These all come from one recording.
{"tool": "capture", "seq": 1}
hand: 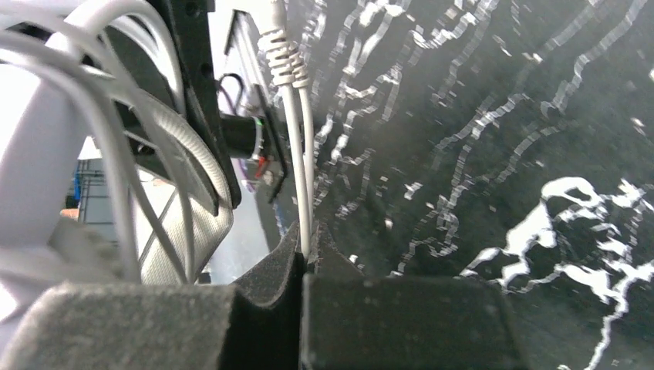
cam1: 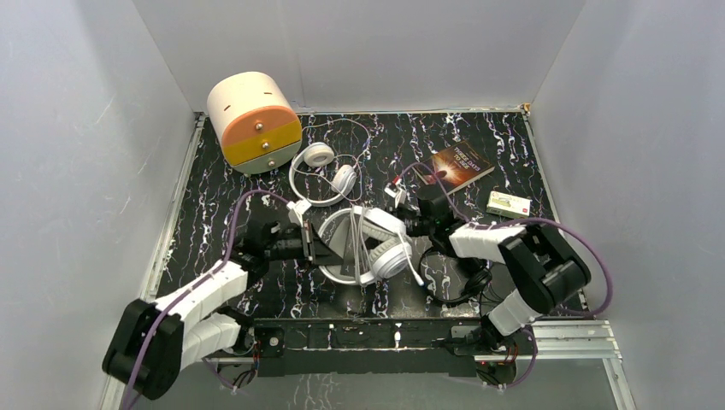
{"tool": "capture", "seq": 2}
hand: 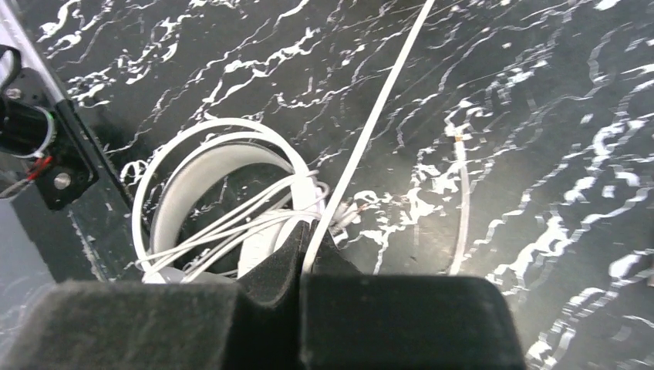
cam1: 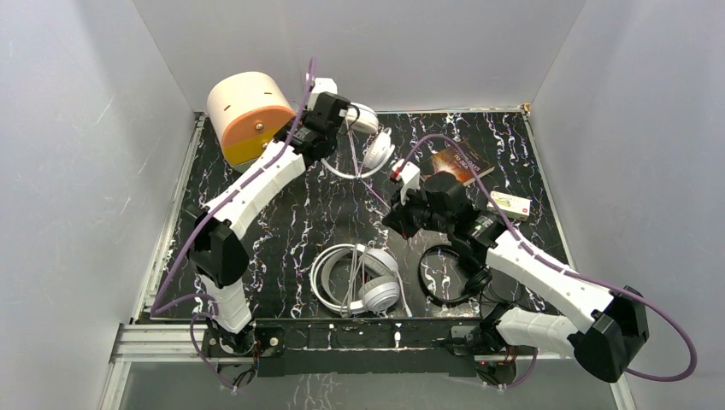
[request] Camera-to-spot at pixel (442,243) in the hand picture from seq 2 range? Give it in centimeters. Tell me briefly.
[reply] Roughly 31.2 cm from the viewpoint.
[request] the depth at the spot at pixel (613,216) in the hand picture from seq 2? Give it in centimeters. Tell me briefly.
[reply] Around 29.0 cm.
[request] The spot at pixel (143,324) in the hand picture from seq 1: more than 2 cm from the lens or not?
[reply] Yes
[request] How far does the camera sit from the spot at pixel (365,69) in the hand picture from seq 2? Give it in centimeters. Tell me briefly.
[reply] Approximately 35.5 cm.
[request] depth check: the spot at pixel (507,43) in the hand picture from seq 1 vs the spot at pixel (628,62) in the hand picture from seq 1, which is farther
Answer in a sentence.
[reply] It would be the spot at pixel (507,43) in the hand picture from seq 1.
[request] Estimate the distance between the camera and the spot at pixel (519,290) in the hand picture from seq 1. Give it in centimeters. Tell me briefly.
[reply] Roughly 16.9 cm from the viewpoint.
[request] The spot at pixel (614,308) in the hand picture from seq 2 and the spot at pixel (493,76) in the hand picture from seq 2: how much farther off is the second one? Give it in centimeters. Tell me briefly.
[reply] 5.1 cm, approximately.
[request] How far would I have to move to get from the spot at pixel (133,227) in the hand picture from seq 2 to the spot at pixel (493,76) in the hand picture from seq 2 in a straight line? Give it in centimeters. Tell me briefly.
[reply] 37.8 cm
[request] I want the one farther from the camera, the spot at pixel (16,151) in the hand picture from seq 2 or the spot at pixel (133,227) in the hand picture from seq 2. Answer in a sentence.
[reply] The spot at pixel (16,151) in the hand picture from seq 2 is further.
